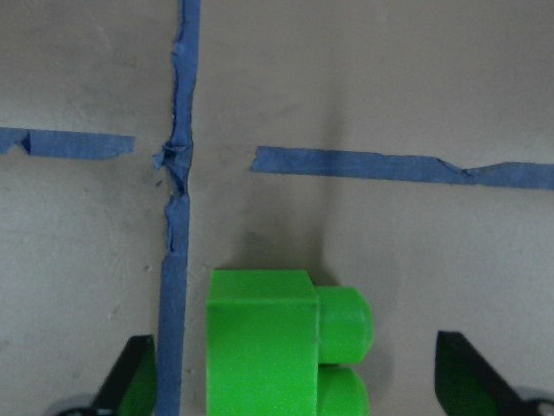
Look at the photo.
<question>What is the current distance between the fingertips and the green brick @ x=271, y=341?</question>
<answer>Roughly 0.5 inches.</answer>
